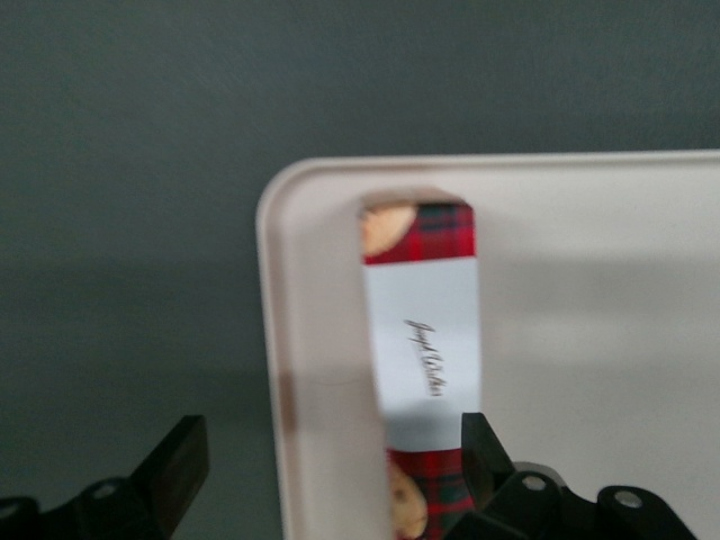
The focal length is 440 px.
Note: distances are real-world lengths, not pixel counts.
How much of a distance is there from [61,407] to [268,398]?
123 millimetres

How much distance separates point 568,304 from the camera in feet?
0.76

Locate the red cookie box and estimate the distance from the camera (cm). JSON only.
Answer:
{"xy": [423, 326], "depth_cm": 16.9}

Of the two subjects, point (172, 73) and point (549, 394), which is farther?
point (549, 394)

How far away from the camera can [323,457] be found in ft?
0.85

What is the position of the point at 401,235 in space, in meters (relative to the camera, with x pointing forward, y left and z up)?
(0.160, -0.014, 0.015)

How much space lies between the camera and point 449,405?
0.18m

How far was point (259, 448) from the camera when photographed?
0.850ft

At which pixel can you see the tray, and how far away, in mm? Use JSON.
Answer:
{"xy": [608, 281], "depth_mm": 227}

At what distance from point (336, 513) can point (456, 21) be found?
0.916ft

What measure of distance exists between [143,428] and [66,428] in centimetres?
4.6

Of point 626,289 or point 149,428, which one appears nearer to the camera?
point 626,289

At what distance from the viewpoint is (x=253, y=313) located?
0.24 metres

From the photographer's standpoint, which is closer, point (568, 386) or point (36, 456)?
point (568, 386)

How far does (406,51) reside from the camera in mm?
203

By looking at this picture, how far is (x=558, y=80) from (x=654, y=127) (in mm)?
52

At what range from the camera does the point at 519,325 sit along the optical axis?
23.5 centimetres

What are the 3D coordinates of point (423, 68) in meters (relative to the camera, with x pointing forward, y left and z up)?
(0.204, -0.028, 0.098)

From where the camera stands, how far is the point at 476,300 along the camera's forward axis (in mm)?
165
